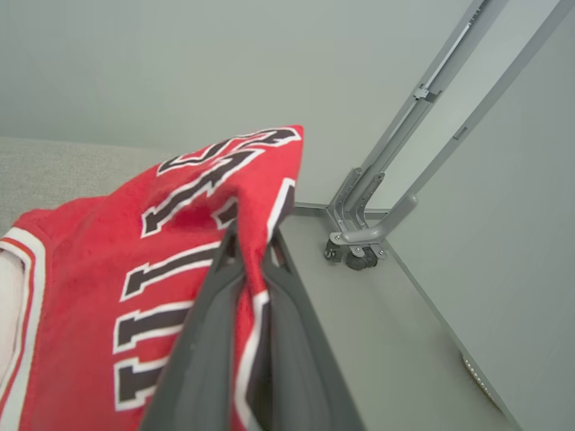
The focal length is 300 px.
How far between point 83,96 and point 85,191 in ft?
1.291

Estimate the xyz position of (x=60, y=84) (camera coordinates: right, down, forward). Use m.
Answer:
(-0.435, -0.253, 0.511)

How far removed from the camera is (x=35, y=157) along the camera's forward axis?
285mm

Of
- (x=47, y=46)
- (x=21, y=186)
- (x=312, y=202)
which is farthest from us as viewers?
(x=312, y=202)

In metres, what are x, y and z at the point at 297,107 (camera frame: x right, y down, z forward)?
(0.025, -0.268, 0.733)

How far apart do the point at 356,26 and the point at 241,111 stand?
0.296 meters

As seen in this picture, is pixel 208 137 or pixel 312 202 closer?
pixel 208 137

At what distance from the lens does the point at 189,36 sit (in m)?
0.544

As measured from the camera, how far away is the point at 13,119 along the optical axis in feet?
1.694

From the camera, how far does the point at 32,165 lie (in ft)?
0.907

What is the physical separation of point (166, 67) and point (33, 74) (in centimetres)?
24.2

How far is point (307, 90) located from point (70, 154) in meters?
0.545

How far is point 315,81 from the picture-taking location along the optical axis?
0.691 metres

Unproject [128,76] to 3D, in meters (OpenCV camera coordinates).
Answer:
(-0.317, -0.278, 0.551)

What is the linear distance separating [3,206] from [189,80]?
0.466 meters

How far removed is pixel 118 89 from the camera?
22.02 inches

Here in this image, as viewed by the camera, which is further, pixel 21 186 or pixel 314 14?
pixel 314 14

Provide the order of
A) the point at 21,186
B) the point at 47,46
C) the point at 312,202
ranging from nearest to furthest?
the point at 21,186
the point at 47,46
the point at 312,202

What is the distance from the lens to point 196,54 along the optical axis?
0.571m

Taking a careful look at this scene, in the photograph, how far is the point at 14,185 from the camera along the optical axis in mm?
249

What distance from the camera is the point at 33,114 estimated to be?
20.69 inches
